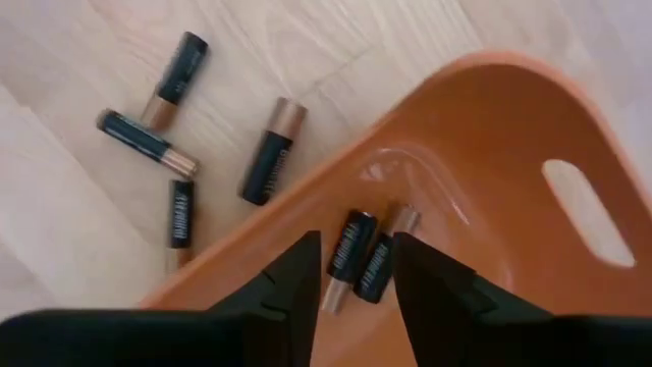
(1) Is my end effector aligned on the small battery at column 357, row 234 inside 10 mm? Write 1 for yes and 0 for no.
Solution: 0
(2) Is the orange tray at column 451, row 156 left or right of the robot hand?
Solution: Right
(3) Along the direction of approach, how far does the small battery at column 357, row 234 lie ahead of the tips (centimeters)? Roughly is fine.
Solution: Around 4 cm
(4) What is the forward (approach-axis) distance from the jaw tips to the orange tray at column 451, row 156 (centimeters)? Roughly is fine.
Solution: Around 6 cm
